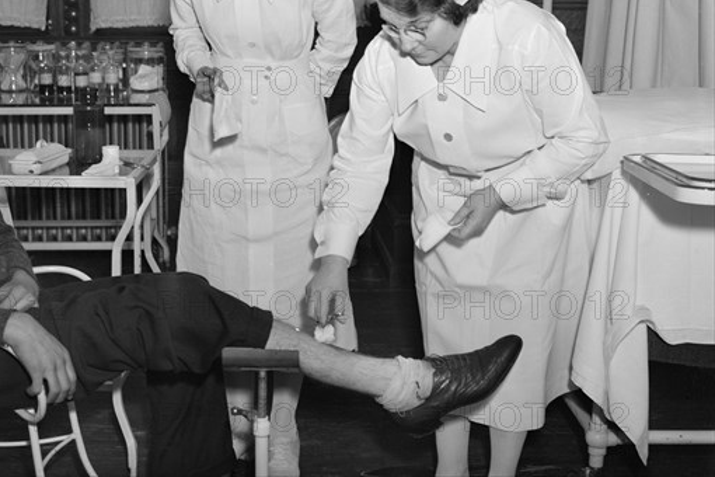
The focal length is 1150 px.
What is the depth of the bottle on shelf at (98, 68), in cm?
438.9
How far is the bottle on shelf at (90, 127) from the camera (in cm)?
314.6
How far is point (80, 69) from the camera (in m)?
4.414
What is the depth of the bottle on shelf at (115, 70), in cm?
436.7
